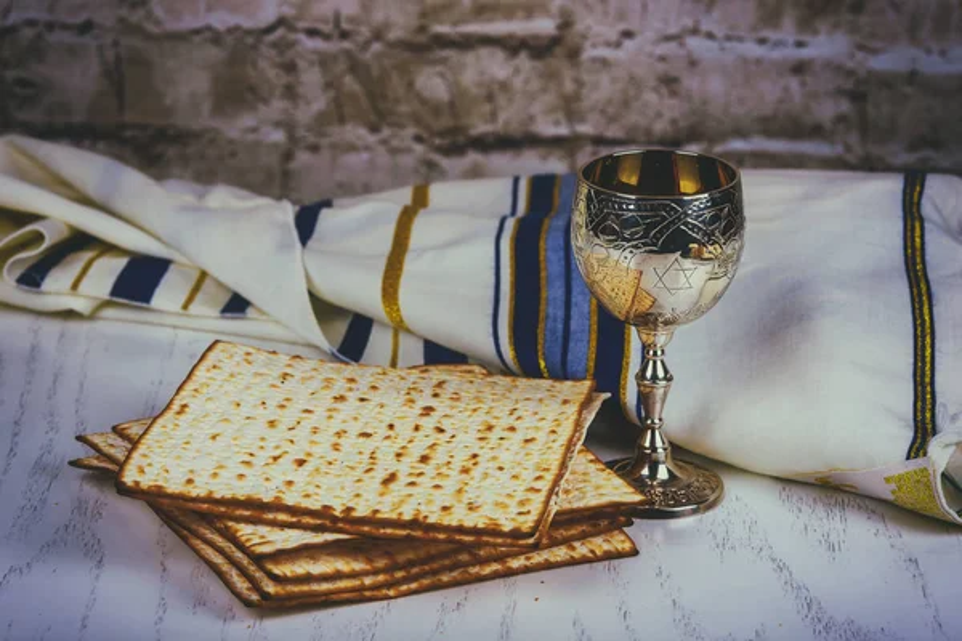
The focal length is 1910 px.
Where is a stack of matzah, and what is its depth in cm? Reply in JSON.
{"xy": [369, 478], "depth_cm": 69.2}
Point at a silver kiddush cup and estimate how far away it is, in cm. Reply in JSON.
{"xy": [658, 284], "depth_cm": 70.4}
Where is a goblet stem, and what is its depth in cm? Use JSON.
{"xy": [656, 447], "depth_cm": 75.2}
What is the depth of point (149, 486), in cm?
68.2
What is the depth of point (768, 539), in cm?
72.3
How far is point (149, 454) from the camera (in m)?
0.699
